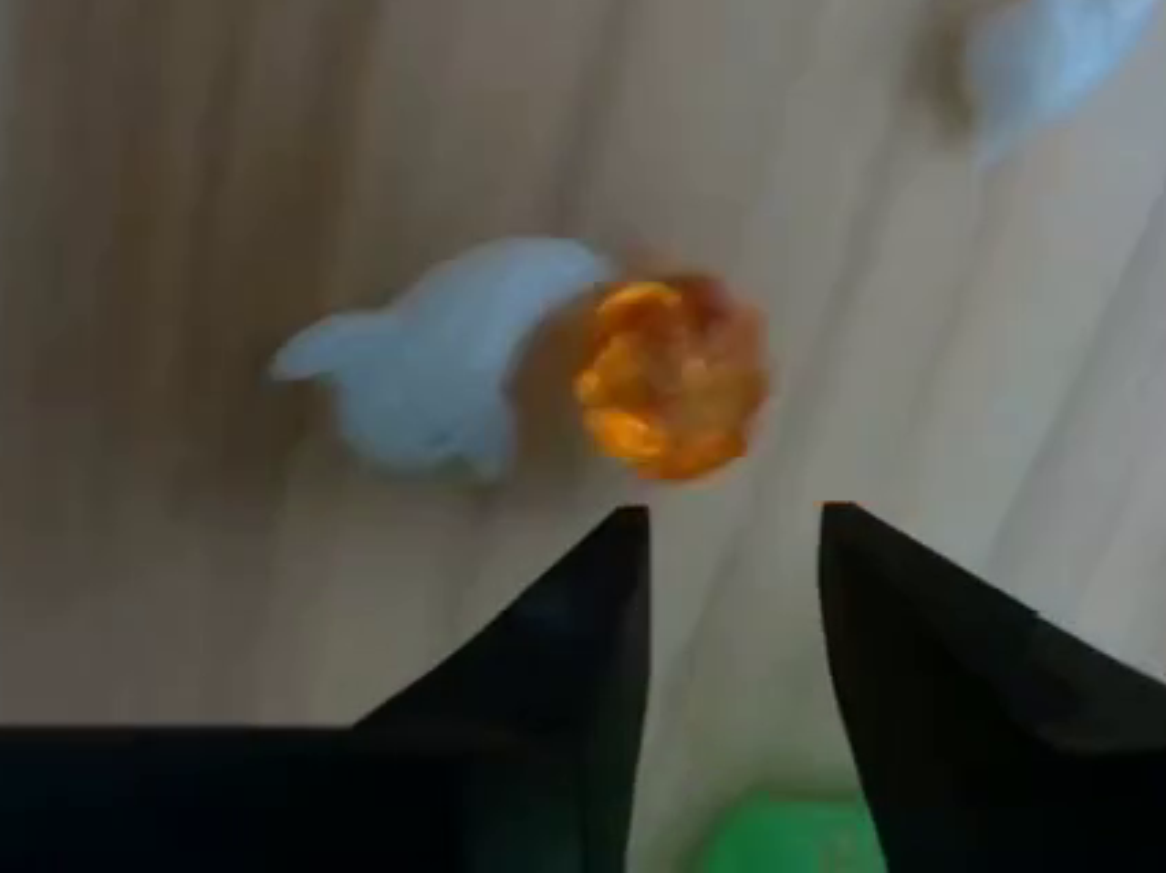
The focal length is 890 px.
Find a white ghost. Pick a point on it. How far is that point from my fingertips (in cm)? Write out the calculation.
Where the fingertips would meet: at (735, 535), depth ≈ 10.9 cm
White ghost: at (414, 357), depth ≈ 9.8 cm
Ahead = object depth - fingertip depth = 9.8 - 10.9 = -1.1 cm
Right of the fingertips ≈ -3.7 cm
Down from the fingertips ≈ -2.1 cm
Distance = √(ahead² + right² + down²) = √((-1.1)² + (-3.7)² + (-2.1)²) = 4.4 cm
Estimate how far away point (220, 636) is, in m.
0.10
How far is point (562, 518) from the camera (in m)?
0.12
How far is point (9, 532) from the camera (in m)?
0.09
